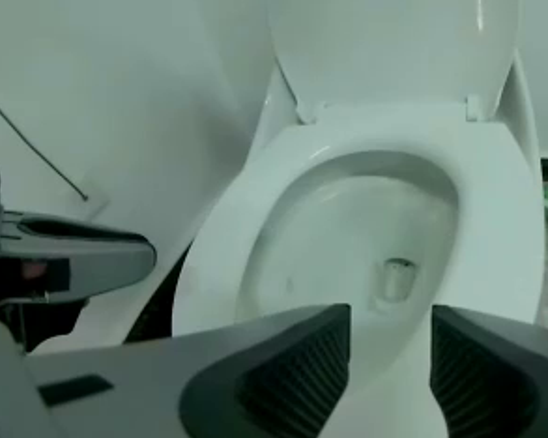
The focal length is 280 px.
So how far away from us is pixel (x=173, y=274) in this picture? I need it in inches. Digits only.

35.0

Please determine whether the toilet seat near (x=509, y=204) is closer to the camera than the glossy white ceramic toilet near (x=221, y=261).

Yep.

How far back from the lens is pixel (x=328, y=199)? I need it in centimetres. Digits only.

43.7

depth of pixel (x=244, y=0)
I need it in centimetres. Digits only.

72.8

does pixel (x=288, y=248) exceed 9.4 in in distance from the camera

Yep.

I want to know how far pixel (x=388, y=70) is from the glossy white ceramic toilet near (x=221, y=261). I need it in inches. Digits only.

13.1

